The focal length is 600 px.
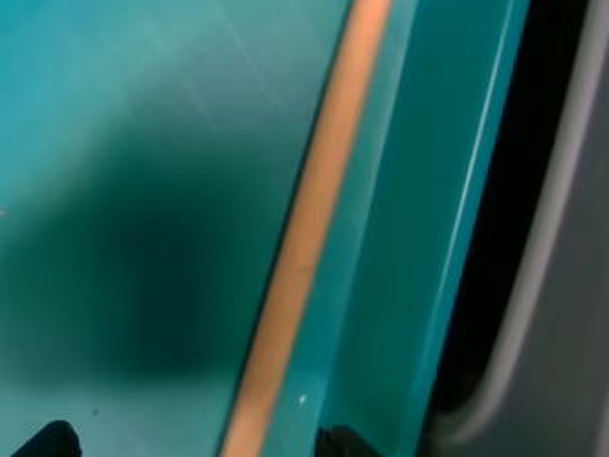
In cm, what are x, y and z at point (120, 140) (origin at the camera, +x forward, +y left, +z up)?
(11.3, 3.6, 1.7)

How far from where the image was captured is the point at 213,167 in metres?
0.118

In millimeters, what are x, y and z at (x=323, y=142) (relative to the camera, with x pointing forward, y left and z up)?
(120, -3, 17)

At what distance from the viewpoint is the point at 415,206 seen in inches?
4.64

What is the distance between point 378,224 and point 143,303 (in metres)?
0.050

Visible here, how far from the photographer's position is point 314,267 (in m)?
0.122

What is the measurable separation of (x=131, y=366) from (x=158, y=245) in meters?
0.026

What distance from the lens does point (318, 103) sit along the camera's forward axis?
0.398 feet

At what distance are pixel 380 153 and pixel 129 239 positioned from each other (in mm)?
54

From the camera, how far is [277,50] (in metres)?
0.118

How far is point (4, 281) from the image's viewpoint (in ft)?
0.363

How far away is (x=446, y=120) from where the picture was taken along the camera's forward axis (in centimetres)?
11.5

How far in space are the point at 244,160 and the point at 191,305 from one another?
3.1 centimetres

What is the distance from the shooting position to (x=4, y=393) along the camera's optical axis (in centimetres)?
11.3

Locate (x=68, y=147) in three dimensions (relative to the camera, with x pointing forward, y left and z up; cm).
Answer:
(11.1, 4.6, 1.6)

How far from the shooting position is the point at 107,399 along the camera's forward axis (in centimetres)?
11.7

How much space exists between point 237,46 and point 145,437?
82 mm
